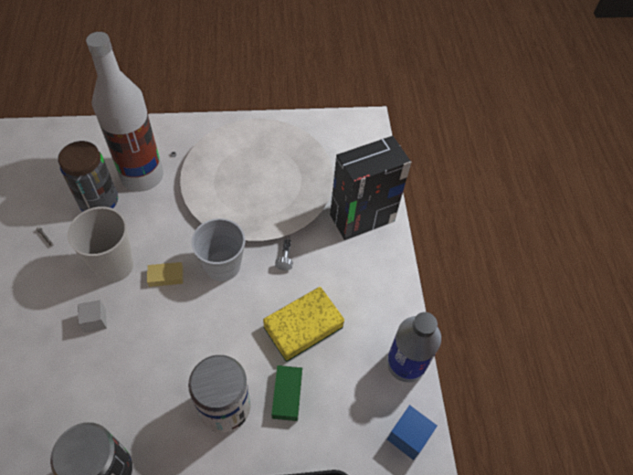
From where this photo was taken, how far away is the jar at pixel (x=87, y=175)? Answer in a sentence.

Looking through the camera, the jar at pixel (x=87, y=175) is about 92.8 cm away.

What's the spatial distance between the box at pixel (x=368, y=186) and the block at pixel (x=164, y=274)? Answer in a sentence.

The actual distance between the box at pixel (x=368, y=186) and the block at pixel (x=164, y=274) is close to 34.7 cm.

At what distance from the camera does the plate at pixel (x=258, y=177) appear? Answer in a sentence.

The plate at pixel (x=258, y=177) is at a depth of 107.1 cm.

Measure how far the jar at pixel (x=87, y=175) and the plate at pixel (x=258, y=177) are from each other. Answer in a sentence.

The jar at pixel (x=87, y=175) and the plate at pixel (x=258, y=177) are 28.9 cm apart.

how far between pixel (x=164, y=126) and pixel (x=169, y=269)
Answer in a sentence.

Going straight from pixel (x=164, y=126) to pixel (x=169, y=269) covers 31.9 cm.

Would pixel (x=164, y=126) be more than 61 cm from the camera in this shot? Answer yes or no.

yes

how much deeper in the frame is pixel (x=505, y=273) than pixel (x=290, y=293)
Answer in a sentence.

From the camera, pixel (x=505, y=273) is more distant than pixel (x=290, y=293) by 76.1 cm.

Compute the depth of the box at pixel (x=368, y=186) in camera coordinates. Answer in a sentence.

The box at pixel (x=368, y=186) has a depth from the camera of 90.4 cm.

